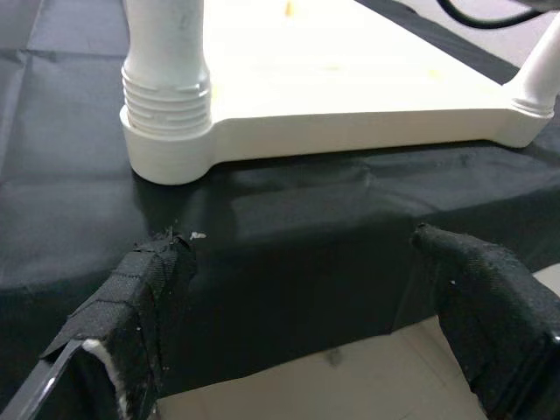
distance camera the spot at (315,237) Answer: 0.217 meters, roughly.
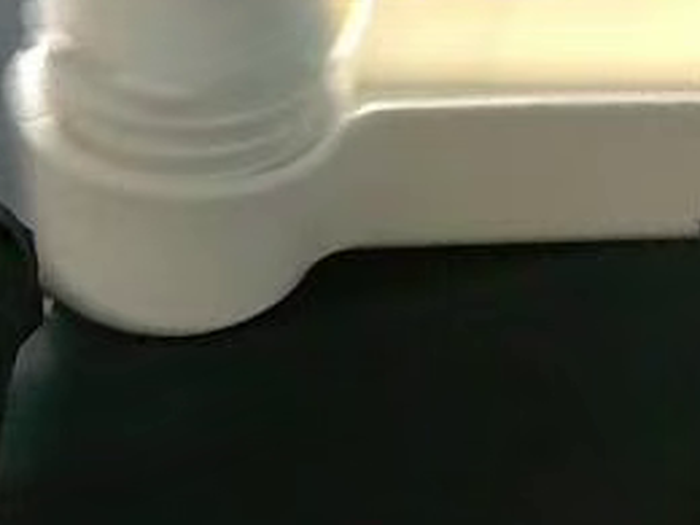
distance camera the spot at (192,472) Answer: 0.216 meters, roughly.
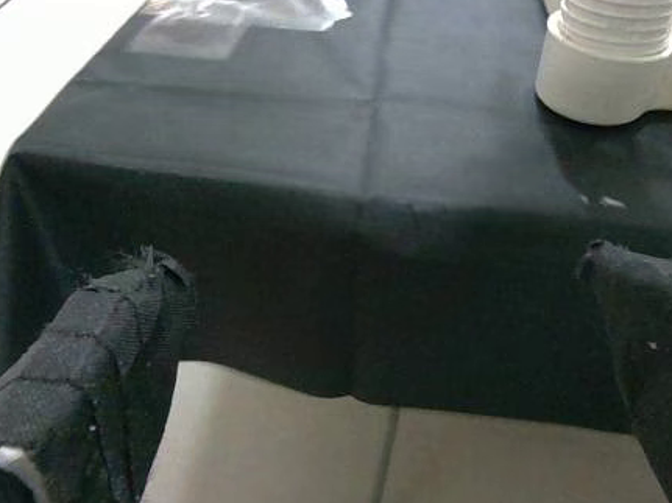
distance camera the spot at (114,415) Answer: 0.073 meters, roughly.
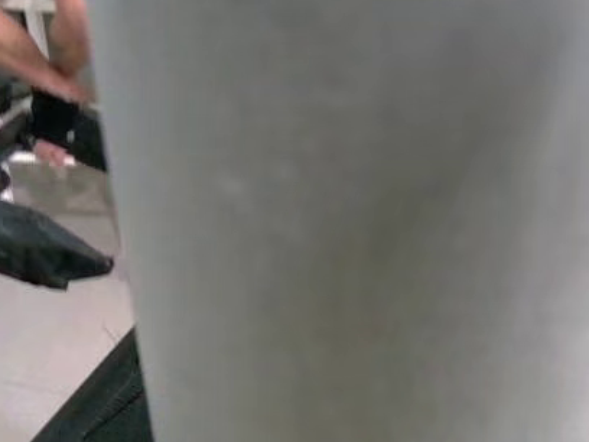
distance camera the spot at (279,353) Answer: 0.051 meters, roughly.
